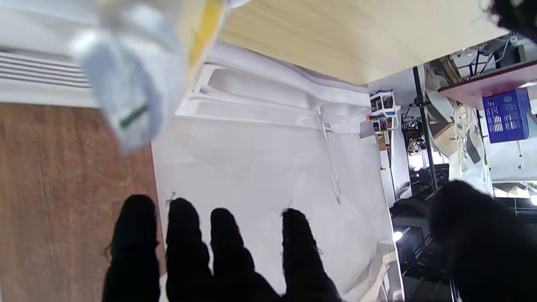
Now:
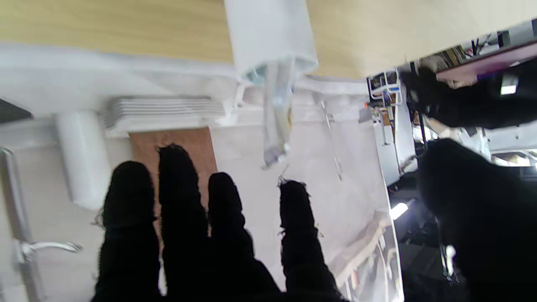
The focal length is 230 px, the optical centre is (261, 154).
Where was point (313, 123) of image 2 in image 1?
[305, 129]
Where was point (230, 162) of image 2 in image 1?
[183, 167]
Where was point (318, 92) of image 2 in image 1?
[313, 96]
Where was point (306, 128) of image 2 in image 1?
[297, 134]
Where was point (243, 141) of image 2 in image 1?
[208, 142]
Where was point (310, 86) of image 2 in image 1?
[304, 86]
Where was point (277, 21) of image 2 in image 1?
out of view
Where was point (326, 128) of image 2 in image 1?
[322, 138]
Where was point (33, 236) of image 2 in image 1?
out of view
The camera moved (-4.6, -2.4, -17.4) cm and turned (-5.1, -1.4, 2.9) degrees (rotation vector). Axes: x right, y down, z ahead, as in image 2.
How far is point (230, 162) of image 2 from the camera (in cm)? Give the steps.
Match in image 1: (183, 167)
Lens distortion: small
Corrected for the turn = (183, 167) rotated by (5.1, 1.4, -2.9) degrees = (190, 150)
Disparity in x = 190 − 230 = -40 px
Pixels from centre = 190 − 261 = -71 px
Depth = (focal length × move right − pixels from centre × move ahead) / disparity = (230 × (-4.6) − (-71) × (-17.4)) / (-40) = (-1058 − 1235.4) / (-40) = -2293.4 / (-40) = 57.3 cm
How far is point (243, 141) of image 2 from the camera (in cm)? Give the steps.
Match in image 1: (208, 142)
Lens distortion: small
Corrected for the turn = (208, 142) rotated by (5.1, 1.4, -2.9) degrees = (212, 124)
Disparity in x = 212 − 243 = -31 px
Pixels from centre = 212 − 261 = -49 px
Depth = (focal length × move right − pixels from centre × move ahead) / disparity = (230 × (-4.6) − (-49) × (-17.4)) / (-31) = (-1058 − 852.6) / (-31) = -1910.6 / (-31) = 61.6 cm
